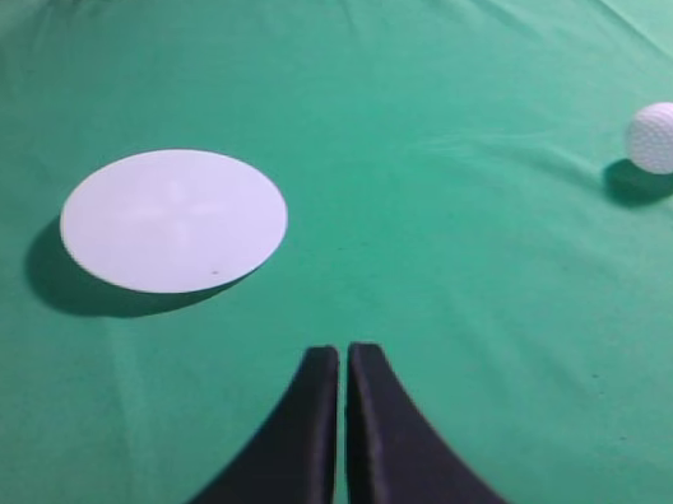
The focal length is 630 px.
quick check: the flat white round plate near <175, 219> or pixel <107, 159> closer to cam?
the flat white round plate near <175, 219>
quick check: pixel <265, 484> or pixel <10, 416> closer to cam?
pixel <265, 484>
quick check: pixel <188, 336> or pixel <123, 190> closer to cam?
pixel <188, 336>
